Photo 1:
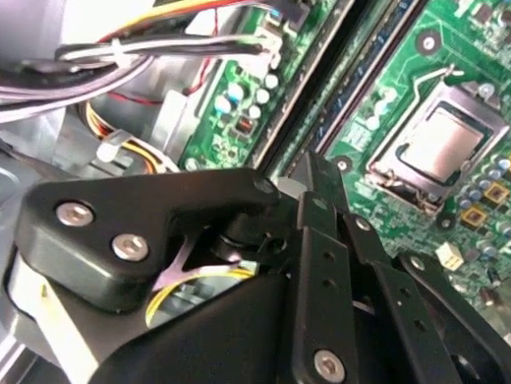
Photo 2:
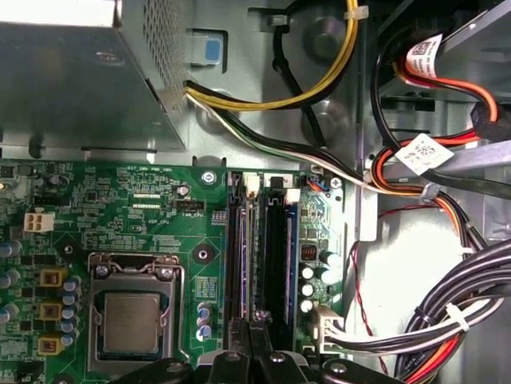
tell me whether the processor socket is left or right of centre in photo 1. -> Right
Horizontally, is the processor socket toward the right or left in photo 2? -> Left
